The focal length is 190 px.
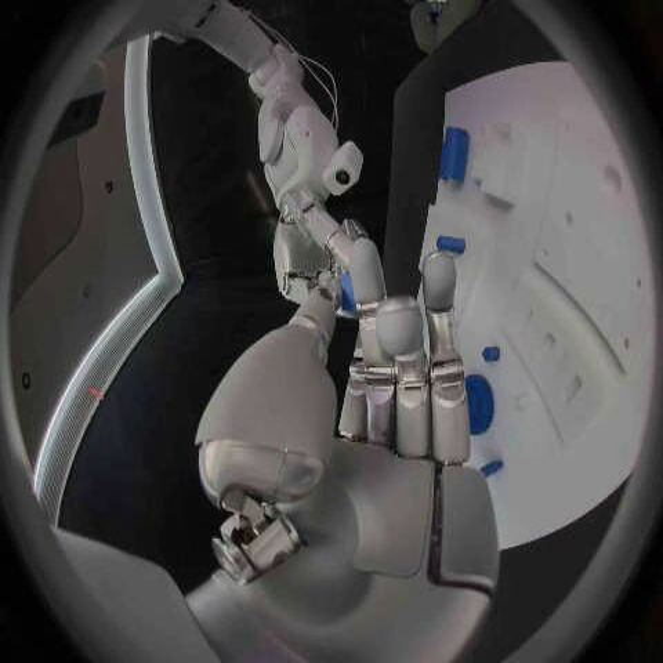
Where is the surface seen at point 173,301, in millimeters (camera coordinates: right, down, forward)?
(-1559, -222, 1413)

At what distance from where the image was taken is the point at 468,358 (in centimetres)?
20.8

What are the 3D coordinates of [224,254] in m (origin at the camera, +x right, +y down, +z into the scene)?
(-0.975, -0.535, 1.445)

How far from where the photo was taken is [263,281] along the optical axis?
1.463 meters

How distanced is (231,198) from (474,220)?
1.408 meters

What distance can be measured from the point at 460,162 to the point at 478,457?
0.980 feet

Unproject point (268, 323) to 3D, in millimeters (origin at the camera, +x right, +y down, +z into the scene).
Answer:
(-396, -32, 1085)

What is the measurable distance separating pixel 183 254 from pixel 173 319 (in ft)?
2.266

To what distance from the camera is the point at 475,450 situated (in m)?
0.182

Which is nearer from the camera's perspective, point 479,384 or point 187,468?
point 479,384

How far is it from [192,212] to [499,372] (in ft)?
6.174

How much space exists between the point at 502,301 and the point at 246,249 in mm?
1584

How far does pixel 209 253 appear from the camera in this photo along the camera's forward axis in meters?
1.460

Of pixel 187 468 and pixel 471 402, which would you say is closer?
pixel 471 402

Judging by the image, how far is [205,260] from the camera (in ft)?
5.004

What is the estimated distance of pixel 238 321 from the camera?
44.60 inches

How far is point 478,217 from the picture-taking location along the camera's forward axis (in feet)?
0.555

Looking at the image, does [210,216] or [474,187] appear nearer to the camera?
[474,187]

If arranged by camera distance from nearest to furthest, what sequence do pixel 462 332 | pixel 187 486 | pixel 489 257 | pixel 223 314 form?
1. pixel 489 257
2. pixel 462 332
3. pixel 187 486
4. pixel 223 314

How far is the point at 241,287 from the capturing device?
1.426m

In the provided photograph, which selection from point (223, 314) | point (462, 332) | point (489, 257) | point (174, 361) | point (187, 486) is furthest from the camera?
point (223, 314)

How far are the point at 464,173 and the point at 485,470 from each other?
0.922ft

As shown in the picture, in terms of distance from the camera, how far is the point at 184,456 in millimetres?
551
